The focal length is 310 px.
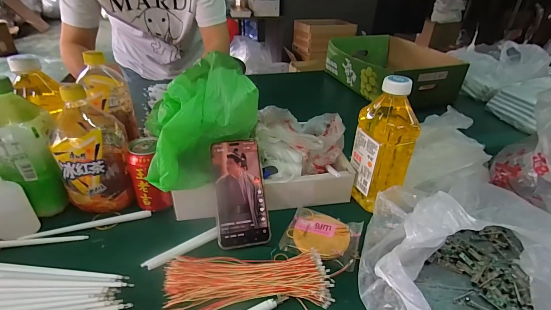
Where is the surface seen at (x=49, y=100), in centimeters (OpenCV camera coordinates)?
(-38.6, -9.3, 52.2)

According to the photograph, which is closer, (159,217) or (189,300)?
(189,300)

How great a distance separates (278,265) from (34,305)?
0.288m

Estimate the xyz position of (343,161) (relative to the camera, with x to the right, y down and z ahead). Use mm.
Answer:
(124, 12, 556)

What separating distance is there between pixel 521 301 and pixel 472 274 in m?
0.056

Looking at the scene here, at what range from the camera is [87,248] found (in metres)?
0.451

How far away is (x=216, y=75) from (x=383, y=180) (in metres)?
0.299

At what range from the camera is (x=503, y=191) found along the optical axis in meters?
0.452

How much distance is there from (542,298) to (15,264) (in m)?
0.680

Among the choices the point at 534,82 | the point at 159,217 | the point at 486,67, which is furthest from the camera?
the point at 486,67

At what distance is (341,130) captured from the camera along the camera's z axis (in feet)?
1.819

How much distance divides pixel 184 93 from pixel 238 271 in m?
0.243

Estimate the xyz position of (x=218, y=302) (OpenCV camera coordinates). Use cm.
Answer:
(-7.0, 18.2, 37.9)

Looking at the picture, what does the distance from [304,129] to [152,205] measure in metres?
0.339

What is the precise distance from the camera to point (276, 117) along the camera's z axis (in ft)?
1.833

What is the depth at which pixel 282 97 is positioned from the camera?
4.576 feet

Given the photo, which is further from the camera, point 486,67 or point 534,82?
point 486,67

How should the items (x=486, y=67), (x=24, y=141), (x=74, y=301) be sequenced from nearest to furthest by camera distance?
(x=74, y=301), (x=24, y=141), (x=486, y=67)

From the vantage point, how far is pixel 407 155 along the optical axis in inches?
19.09

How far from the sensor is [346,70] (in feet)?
3.399

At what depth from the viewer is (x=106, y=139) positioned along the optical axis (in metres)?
0.526

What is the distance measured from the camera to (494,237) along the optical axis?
481 millimetres

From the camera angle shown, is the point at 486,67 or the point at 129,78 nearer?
the point at 486,67
